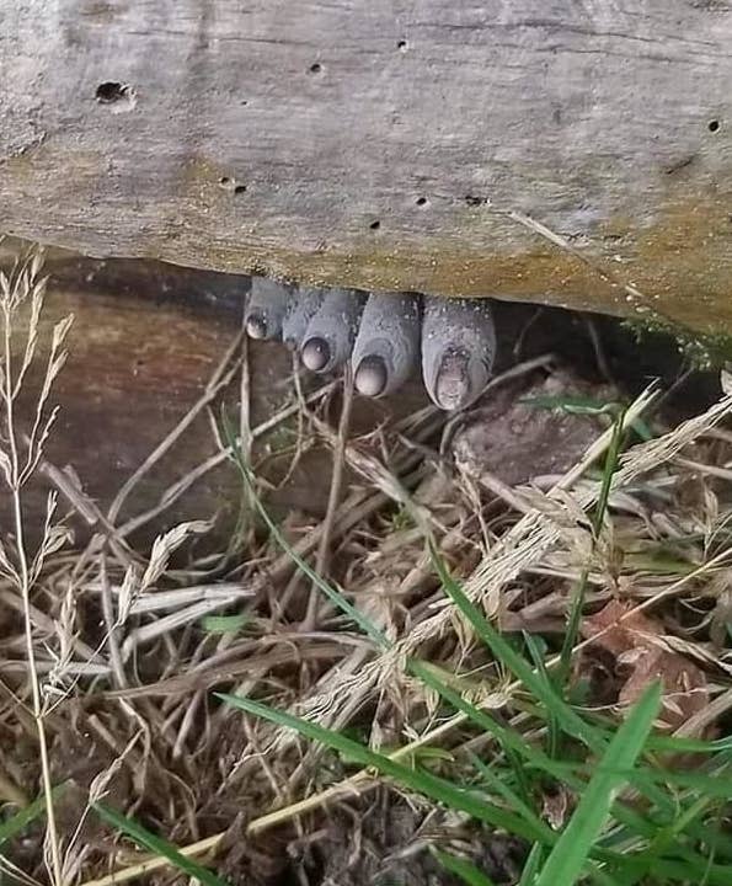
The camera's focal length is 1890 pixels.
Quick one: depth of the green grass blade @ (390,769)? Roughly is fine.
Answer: 22in.
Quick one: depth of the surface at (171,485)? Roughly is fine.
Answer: 29in.
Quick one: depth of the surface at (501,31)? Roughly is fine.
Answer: 21in.
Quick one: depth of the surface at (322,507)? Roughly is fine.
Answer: 28in.
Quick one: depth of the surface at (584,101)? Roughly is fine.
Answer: 22in.
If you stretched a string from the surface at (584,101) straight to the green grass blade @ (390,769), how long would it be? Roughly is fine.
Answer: 8in.
